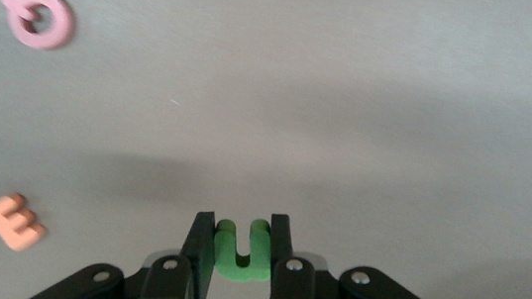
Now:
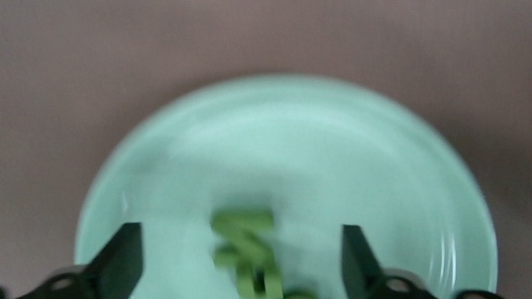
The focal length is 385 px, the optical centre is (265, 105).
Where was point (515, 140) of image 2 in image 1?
out of view
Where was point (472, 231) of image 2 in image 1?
out of view
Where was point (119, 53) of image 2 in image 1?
out of view
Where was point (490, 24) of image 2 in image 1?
out of view
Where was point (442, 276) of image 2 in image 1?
out of view
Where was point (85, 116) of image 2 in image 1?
out of view
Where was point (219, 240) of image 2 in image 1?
out of view
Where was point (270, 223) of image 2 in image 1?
out of view
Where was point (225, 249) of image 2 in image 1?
out of view
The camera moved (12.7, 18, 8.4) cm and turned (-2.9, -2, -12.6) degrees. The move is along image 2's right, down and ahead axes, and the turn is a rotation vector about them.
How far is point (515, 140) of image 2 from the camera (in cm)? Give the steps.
Match in image 1: out of view, so can't triangulate
Estimated depth ≈ 19.0 cm
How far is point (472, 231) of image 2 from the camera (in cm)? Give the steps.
Match in image 1: out of view, so can't triangulate
Estimated depth ≈ 17.7 cm
